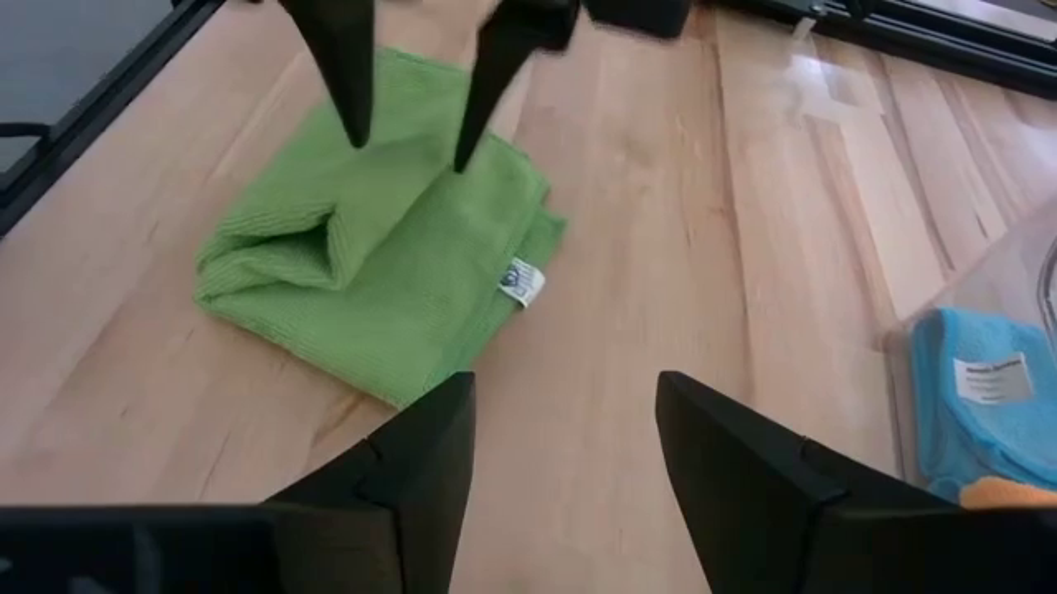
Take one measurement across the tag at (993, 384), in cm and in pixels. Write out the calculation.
Real span ≈ 1.9 cm
Opposite edges: (991, 363), (996, 404)
Apparent span = √((996 − 991)² + (404 − 363)²) = 41 px
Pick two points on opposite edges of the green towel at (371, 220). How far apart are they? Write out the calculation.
Real span ≈ 13.5 cm
Opposite edges: (284, 149), (499, 326)
Apparent span = √((499 − 284)² + (326 − 149)²) = 278 px
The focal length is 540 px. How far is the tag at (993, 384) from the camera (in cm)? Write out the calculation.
Distance = focal length × real span / apparent span = 540 × 1.9 / 41 = 25.0 cm
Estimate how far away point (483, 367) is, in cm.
22.9
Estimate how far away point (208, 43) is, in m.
0.307
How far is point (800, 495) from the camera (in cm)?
6.2
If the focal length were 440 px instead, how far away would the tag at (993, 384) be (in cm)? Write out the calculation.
Distance = focal length × real span / apparent span = 440 × 1.9 / 41 = 20.4 cm
